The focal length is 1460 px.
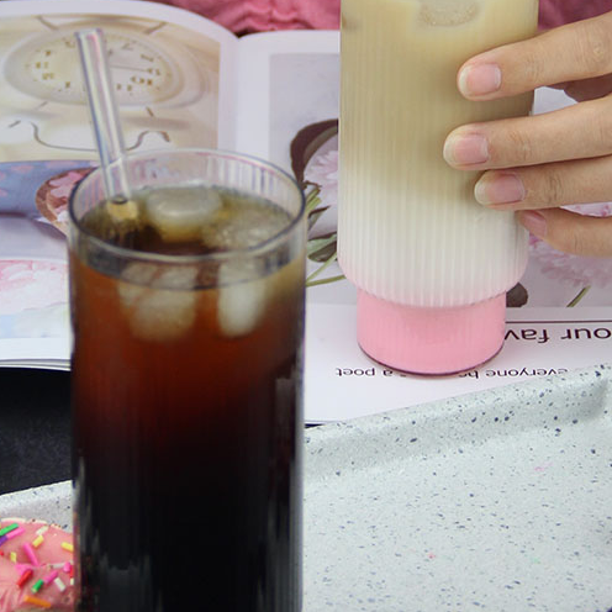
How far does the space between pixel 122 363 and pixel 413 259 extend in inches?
12.2

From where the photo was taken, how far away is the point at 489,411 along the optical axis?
2.43 ft

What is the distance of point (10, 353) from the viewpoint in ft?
2.57

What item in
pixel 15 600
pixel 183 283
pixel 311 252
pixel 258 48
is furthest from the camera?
pixel 258 48

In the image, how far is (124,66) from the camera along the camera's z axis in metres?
1.06

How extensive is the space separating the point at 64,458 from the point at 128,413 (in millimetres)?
258

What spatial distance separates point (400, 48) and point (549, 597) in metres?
0.27

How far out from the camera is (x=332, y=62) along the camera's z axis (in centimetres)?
108

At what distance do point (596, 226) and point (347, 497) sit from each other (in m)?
0.23

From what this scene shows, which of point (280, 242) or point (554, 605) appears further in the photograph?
point (554, 605)

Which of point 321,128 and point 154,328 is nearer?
point 154,328

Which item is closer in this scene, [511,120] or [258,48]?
[511,120]

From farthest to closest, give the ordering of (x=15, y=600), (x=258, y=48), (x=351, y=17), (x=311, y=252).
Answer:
(x=258, y=48)
(x=311, y=252)
(x=351, y=17)
(x=15, y=600)

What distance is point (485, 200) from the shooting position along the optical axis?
748 millimetres

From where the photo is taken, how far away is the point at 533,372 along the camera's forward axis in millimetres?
813

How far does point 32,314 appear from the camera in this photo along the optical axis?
82 centimetres

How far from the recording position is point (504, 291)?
0.80m

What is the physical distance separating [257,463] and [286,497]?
30mm

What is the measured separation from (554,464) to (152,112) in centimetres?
42

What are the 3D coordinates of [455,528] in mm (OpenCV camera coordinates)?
(71, 105, 688)

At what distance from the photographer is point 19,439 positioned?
0.76m

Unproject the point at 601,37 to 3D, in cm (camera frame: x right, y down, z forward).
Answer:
(16, -14, 78)

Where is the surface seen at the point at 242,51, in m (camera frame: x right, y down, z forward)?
(-0.05, -0.19, 1.10)
